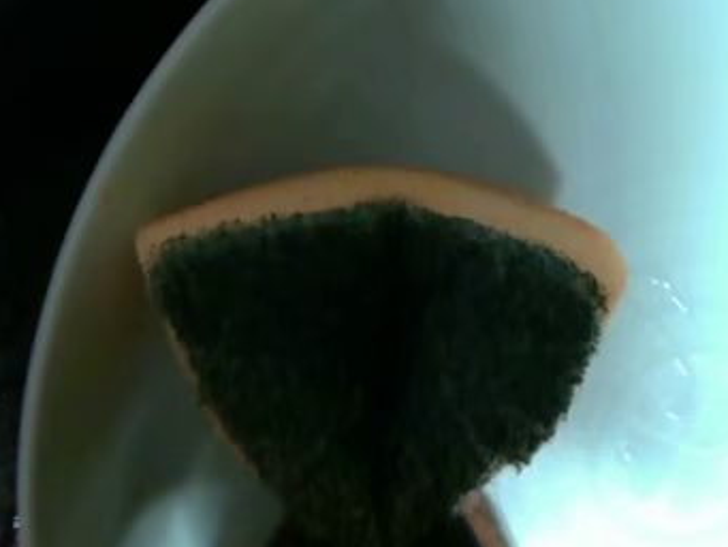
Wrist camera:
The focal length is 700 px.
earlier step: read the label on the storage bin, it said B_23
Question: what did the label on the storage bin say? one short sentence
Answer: the storage bin's label said B_23.

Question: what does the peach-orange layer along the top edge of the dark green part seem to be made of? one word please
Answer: foam

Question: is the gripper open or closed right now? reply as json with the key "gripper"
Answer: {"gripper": "closed"}

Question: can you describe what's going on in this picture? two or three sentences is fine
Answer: a sponge with a dark green scrubbing side and a peach-orange side is bunched up near the camera, narrowing toward the bottom of the view. behind it is a pale, curved dish-like surface with a shadow on it and some shiny, wet-looking spots on the right. the top left corner is almost black.

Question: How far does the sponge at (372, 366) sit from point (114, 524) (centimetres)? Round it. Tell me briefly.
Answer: The straight-line distance between point (114, 524) and the sponge at (372, 366) is 5 centimetres.

